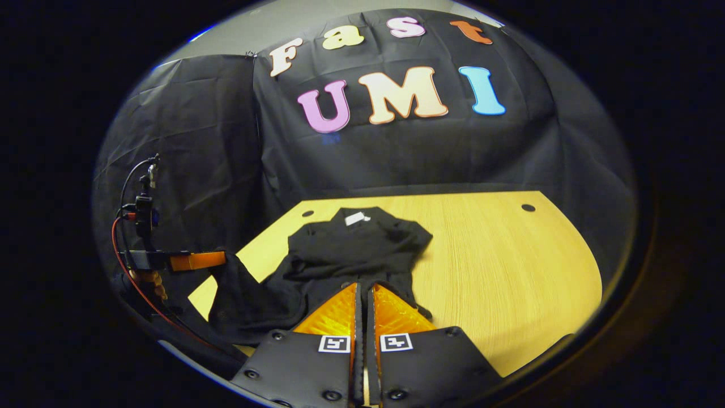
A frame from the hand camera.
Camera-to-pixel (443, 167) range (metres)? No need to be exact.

0.76

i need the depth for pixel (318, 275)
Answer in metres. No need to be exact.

0.33

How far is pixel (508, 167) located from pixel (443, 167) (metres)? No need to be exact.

0.34

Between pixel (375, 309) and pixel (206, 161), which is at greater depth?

pixel (206, 161)

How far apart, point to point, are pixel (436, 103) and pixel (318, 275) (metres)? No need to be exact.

0.83

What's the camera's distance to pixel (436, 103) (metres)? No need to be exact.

0.59

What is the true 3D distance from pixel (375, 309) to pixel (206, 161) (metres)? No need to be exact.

1.02

